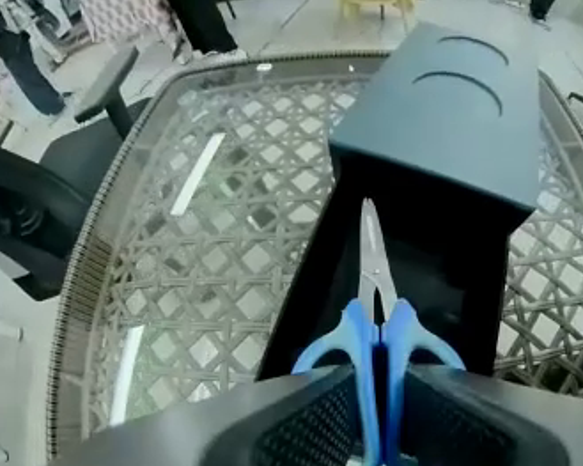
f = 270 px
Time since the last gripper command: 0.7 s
- Where along the depth axis is the spot at pixel (442, 98), counting from the camera? Round it. Reply in plain English.
- The depth is 18 cm.
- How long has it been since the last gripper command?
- 0.7 seconds
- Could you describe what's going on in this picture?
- A gripper is holding a pair of scissors with blue handles above a dark open drawer or box with a grayish-blue top. It sits on a glass-topped table with a woven lattice pattern beneath the glass. A dark chair stands to the left, and people's legs and some furniture are visible in the background.
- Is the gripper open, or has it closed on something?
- It is closed around the handles of the scissors.
- Is it the box located at (445, 117) or the spot at pixel (282, 186) that's closer to the camera? Reply in plain English.
- The nearer one is the box located at (445, 117).
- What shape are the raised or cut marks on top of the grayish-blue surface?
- Curved arcs
- So is the spot at pixel (534, 240) further from the camera than 10 cm, would you say?
- Yes.
- How far are the spot at pixel (404, 103) and the box located at (445, 117) from each other? Round it. Reply in plain English.
- Straight line: 3 cm.
